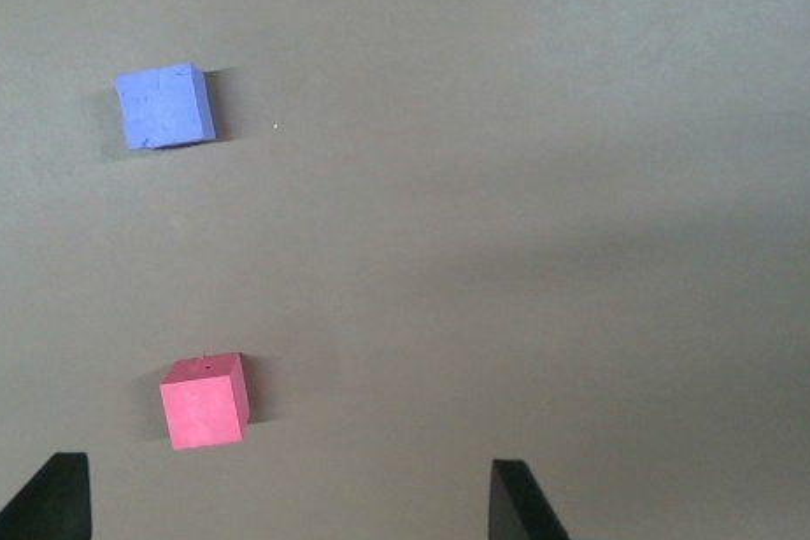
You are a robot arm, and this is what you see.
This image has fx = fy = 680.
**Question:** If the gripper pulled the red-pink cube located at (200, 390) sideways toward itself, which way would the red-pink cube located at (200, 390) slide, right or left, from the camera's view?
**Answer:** Right

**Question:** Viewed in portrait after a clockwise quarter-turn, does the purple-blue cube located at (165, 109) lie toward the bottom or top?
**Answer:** Top

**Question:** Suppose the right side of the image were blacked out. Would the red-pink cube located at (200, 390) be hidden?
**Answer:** No

